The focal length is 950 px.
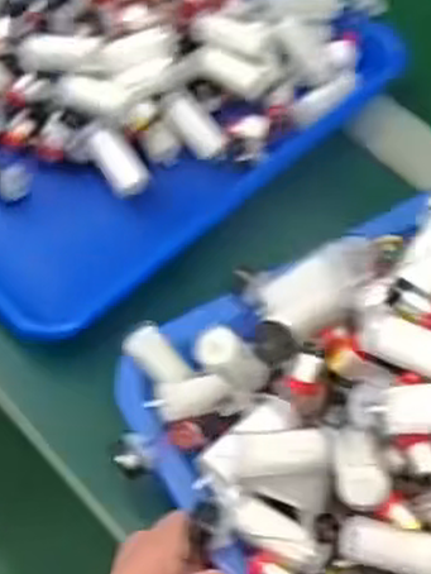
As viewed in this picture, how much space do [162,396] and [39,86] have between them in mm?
241

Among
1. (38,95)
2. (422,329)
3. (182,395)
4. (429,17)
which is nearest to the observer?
(422,329)

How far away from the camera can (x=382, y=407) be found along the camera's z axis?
1.351ft

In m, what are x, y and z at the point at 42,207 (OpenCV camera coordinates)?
(-0.116, -0.052, 0.638)

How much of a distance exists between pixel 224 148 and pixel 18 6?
177 mm

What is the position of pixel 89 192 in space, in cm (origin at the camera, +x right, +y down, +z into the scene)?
(-8.6, -6.3, 64.7)

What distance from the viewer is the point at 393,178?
651 mm

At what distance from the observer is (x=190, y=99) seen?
0.631m

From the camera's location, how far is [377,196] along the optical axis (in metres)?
0.652

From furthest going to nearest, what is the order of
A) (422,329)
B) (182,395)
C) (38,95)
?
(38,95)
(182,395)
(422,329)

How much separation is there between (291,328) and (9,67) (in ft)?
0.912

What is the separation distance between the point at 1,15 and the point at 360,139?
0.259m

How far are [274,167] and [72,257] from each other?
0.145 metres

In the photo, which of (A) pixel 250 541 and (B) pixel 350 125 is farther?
(B) pixel 350 125

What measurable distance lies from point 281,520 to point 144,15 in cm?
33.9

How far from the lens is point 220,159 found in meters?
0.631

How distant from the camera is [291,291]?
0.489m

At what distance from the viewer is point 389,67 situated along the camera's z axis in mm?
660

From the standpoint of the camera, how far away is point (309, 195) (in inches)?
25.38

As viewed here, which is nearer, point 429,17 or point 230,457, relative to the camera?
point 230,457

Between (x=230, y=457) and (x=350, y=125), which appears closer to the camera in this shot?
(x=230, y=457)

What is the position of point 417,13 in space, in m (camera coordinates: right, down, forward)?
(0.188, -0.253, 0.900)

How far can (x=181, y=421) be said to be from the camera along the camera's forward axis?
0.487 meters
